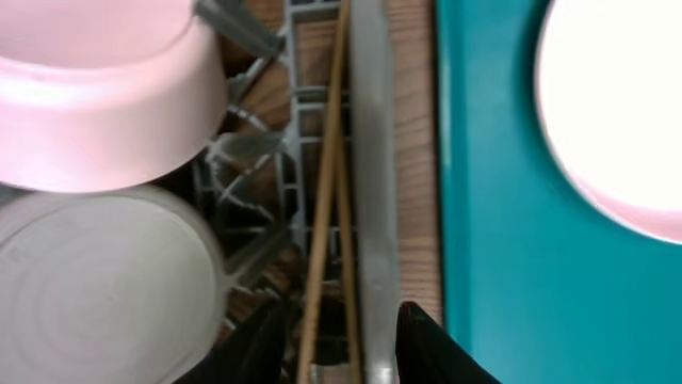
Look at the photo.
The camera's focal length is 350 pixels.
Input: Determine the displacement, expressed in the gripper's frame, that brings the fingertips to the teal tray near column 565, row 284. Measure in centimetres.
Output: right by 13.9 cm, then down by 7.2 cm, then forward by 9.6 cm
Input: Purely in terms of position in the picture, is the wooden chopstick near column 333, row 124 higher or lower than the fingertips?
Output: higher
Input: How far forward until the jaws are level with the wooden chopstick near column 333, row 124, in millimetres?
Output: 126 mm
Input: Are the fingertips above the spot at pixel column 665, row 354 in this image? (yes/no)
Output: yes
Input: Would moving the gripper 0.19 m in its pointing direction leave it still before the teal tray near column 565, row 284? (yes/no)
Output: no
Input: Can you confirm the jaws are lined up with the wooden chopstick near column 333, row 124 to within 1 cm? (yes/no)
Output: no
